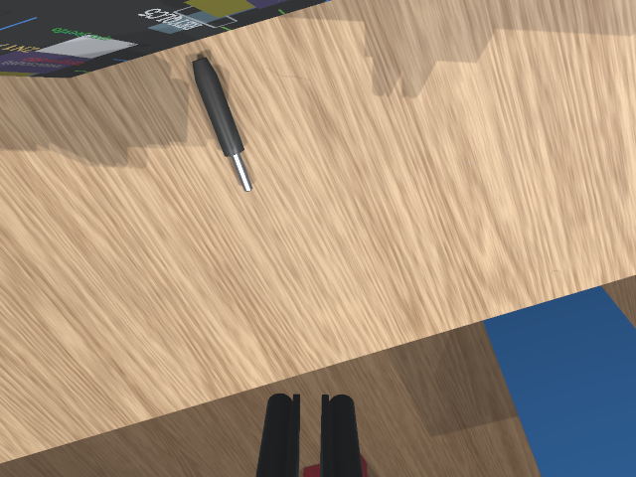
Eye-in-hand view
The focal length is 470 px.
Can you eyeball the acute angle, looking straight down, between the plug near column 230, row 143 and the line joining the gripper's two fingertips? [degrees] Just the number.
73
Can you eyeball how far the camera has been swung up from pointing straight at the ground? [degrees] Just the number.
29
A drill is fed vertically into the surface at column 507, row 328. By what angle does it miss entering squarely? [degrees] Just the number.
90
